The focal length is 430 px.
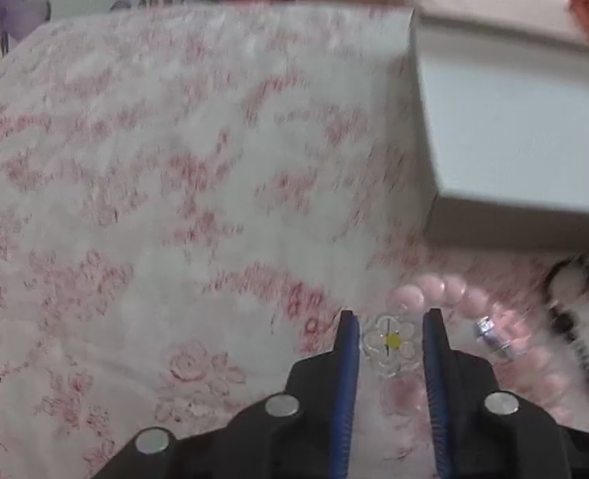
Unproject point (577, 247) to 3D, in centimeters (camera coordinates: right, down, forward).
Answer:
(13.8, 0.6, 17.7)

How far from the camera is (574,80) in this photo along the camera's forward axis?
11.16 inches

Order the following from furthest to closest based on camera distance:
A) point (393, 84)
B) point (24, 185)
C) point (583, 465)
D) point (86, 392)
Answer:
point (393, 84) > point (24, 185) > point (86, 392) > point (583, 465)

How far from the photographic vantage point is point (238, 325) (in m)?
0.175

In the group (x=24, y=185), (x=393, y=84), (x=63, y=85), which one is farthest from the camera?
(x=63, y=85)

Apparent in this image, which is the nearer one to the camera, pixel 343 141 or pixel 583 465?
pixel 583 465

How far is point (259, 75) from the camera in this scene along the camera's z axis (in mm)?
295

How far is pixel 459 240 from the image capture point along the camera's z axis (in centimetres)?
18.6

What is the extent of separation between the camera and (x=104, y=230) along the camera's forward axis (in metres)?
0.211

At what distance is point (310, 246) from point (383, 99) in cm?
13.1

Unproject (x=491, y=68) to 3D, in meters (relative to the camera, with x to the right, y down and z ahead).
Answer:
(0.148, -0.134, 0.288)

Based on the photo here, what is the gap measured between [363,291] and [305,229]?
0.043 meters

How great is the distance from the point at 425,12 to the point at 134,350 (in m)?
0.304

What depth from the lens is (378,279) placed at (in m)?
0.185

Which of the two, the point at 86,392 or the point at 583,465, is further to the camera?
the point at 86,392

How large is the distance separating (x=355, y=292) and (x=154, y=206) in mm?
115

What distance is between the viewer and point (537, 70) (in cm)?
28.9

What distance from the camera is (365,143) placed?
242 mm

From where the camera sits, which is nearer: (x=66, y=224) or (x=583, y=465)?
(x=583, y=465)

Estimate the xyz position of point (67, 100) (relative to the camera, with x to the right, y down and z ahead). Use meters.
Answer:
(-0.189, -0.105, 0.297)

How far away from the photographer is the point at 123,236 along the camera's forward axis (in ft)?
0.682

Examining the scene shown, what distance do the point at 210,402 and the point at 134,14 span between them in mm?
416

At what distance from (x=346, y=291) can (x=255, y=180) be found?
0.082m
